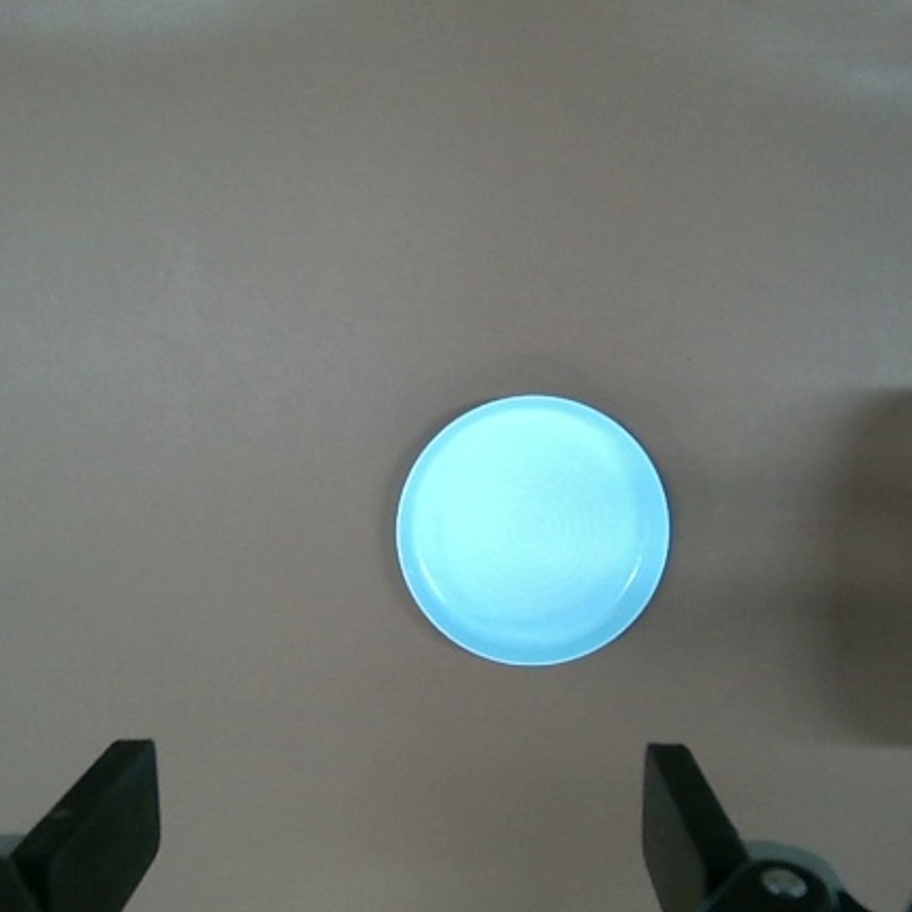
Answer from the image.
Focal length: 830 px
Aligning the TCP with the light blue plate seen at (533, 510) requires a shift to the right.
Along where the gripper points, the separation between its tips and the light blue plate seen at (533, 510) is 16.3 in.
